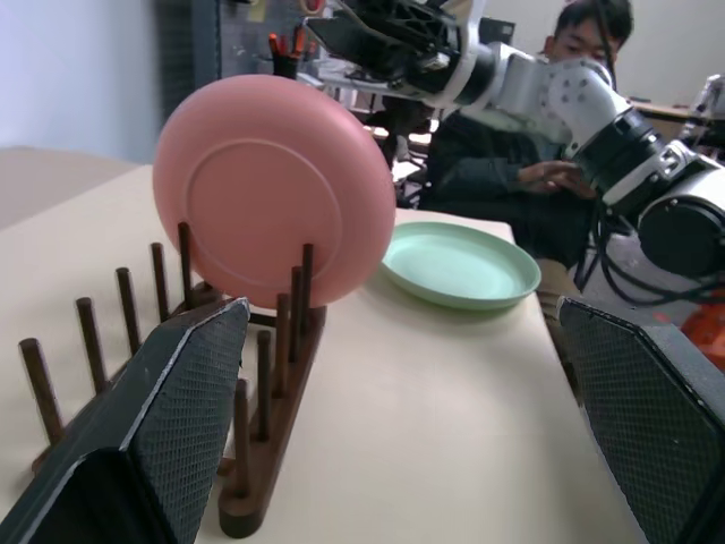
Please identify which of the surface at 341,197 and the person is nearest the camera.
the surface at 341,197

